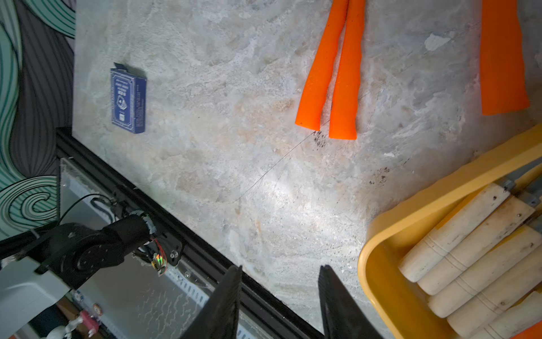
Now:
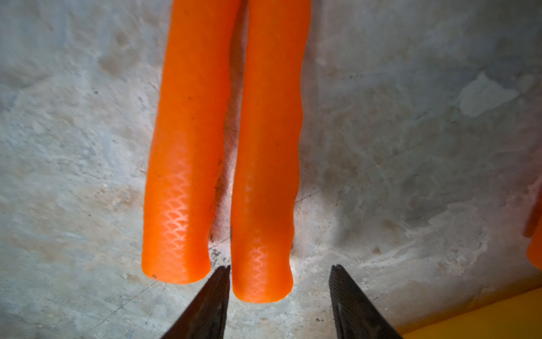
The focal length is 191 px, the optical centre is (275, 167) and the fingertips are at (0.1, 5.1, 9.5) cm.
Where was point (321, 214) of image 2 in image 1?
[370, 105]
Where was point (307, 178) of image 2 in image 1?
[363, 86]
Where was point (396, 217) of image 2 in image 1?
[408, 103]
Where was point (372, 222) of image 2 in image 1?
[395, 107]
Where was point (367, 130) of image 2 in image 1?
[388, 62]
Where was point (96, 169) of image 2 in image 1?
[281, 91]
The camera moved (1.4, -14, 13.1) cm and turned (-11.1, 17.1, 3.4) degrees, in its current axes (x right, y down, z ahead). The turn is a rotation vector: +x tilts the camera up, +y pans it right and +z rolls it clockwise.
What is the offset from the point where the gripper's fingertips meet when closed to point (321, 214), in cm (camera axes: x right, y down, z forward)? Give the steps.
Match in image 1: (370, 105)
Lens distortion: small, but non-square pixels can throw off triangulation
Depth by eye ≈ 9.8 cm
Right of the camera = (x - centre x) * depth / focal length = (321 - 275) * 9.8 / 191 = 2.4 cm
Down from the camera = (y - centre y) * depth / focal length = (214 - 167) * 9.8 / 191 = 2.4 cm
Offset = (right, down, depth) - fingertips = (2.4, 2.4, 9.8) - (0.1, 5.1, 9.5) = (2.3, -2.7, 0.3) cm
If I closed now, would that point be between the fingertips? no
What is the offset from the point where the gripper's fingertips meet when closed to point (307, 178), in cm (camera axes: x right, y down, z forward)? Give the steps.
Match in image 1: (363, 86)
Lens distortion: small, but non-square pixels can throw off triangulation
Depth by eye ≈ 8.9 cm
Right of the camera = (x - centre x) * depth / focal length = (307 - 275) * 8.9 / 191 = 1.5 cm
Down from the camera = (y - centre y) * depth / focal length = (178 - 167) * 8.9 / 191 = 0.5 cm
Offset = (right, down, depth) - fingertips = (1.5, 0.5, 8.9) - (0.1, 5.1, 9.5) = (1.4, -4.6, -0.6) cm
If I closed now, would that point be between the fingertips? no
